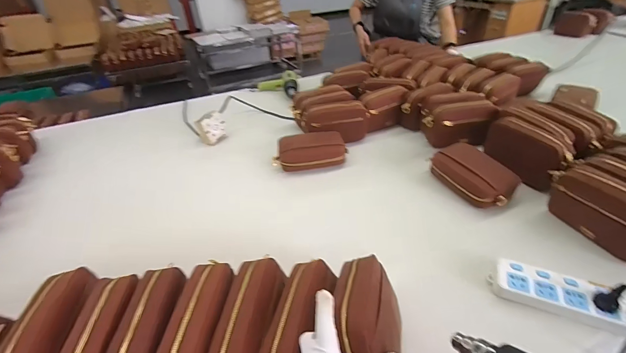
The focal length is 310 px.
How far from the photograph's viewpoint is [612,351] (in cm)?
44.6

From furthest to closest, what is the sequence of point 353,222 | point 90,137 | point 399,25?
point 399,25, point 90,137, point 353,222

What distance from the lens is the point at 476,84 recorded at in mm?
958

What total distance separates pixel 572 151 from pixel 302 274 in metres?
0.649

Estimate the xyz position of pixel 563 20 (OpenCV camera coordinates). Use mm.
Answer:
(1369, -850, 1671)

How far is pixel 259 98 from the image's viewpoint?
1.240 meters

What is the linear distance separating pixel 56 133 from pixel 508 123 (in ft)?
4.757

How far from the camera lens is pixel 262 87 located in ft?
4.422

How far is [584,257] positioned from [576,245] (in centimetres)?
2.6

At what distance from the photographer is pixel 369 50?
4.721ft

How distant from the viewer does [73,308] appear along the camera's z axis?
0.466 metres

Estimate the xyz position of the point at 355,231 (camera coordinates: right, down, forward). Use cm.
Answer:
(10.2, 13.2, 73.9)

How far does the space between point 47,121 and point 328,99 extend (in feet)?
4.484

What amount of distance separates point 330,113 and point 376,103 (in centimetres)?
14.7

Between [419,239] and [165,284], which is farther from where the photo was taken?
[419,239]

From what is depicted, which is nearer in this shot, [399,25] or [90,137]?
[90,137]

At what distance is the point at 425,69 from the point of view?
3.427 ft

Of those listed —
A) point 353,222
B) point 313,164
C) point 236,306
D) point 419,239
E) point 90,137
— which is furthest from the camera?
point 90,137

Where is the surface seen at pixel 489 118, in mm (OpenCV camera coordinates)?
(484, -158, 838)

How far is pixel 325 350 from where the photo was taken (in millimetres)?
334

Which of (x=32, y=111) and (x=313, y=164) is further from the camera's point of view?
(x=32, y=111)

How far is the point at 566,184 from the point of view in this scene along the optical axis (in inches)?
24.65

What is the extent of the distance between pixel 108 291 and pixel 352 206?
20.72 inches
